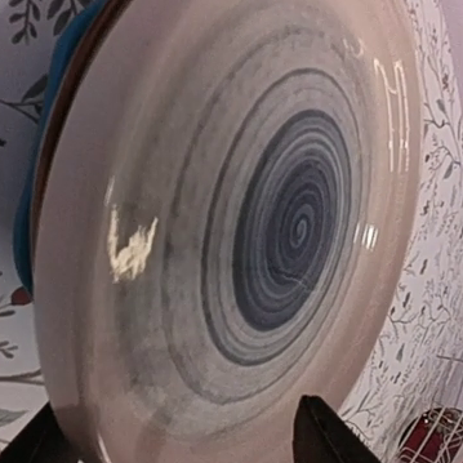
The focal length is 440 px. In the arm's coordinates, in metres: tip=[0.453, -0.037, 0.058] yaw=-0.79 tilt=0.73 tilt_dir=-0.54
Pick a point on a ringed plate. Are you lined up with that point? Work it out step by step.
Ringed plate: at (280, 213)
Going straight down, the gripper lands at: (148, 387)
Gap right in the picture ~ 0.054 m
Gap up in the picture ~ 0.034 m
Picture right, in the arm's axes = (cos(yaw), sin(yaw)) = (cos(-0.79), sin(-0.79)) = (0.704, -0.710)
Picture up, in the arm's axes = (-sin(yaw), cos(yaw)) = (0.710, 0.704)
Move = gap right * picture right + gap up * picture up = 0.054 * (0.704, -0.710) + 0.034 * (0.710, 0.704) = (0.062, -0.014) m
Goal = tip + move = (0.453, -0.037) + (0.062, -0.014) = (0.515, -0.051) m
Length of the move = sqrt(0.062**2 + (-0.014)**2) = 0.064 m
Lined up (within 0.02 m)? 0.064 >= 0.02, so no
